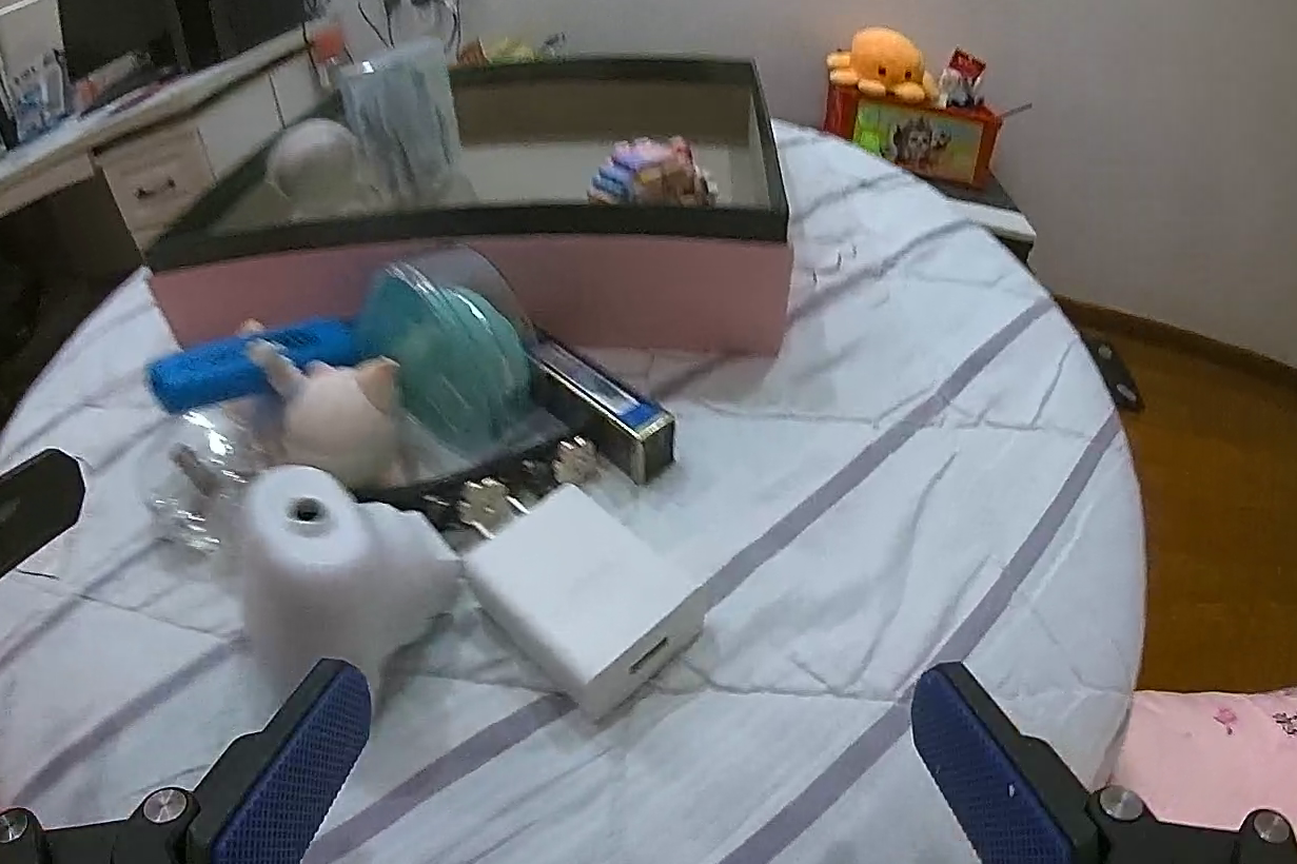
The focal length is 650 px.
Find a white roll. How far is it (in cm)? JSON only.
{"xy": [323, 574], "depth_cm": 12.5}
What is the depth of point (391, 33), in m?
1.108
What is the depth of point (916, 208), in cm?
31.3
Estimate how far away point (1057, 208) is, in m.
1.204
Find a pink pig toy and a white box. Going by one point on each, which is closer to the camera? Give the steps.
Pink pig toy: pixel (339, 411), depth ≈ 17.8 cm
White box: pixel (592, 601), depth ≈ 14.9 cm
Compare the depths: 14.9 < 17.8
Answer: white box
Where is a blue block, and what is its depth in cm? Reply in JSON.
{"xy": [250, 374], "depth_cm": 17.3}
